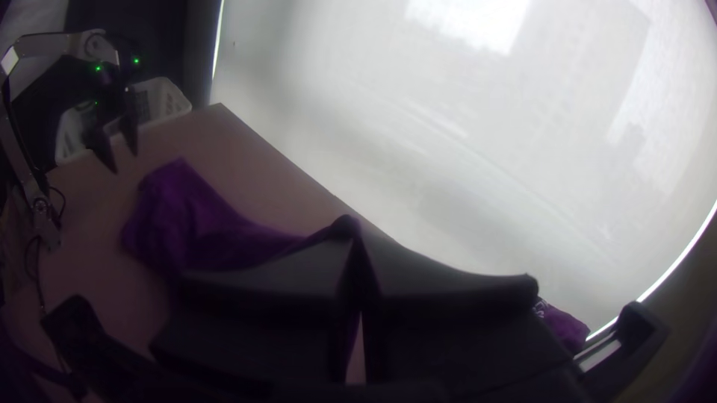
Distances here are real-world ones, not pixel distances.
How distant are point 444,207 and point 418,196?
73 millimetres

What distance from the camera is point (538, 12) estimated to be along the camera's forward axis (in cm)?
33.7

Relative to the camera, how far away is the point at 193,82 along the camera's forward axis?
121.9 centimetres

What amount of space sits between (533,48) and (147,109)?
1.368 metres

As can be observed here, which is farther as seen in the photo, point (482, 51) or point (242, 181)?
point (242, 181)

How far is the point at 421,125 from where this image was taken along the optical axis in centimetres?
58.2

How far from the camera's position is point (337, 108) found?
0.698m

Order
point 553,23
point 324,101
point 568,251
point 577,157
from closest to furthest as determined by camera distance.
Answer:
point 553,23 < point 577,157 < point 568,251 < point 324,101

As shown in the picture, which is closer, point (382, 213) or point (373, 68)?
point (373, 68)

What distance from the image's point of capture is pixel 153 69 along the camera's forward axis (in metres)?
1.139

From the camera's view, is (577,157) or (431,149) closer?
(577,157)

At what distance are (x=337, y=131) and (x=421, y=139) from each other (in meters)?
0.253

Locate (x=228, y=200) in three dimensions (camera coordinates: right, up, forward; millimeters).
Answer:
(-287, -65, 513)

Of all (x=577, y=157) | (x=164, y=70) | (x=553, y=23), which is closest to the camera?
(x=553, y=23)

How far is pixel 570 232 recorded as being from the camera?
43.8 centimetres

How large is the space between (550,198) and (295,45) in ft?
2.634

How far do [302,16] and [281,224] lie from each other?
1.920 feet

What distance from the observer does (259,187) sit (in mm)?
573

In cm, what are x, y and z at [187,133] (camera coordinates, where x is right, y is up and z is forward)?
(-51.0, 11.3, 63.5)

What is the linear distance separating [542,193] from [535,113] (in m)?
0.180

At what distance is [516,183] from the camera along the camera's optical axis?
49.4 centimetres

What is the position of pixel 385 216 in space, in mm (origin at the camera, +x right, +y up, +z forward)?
(75, -130, 733)

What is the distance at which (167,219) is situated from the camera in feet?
1.231
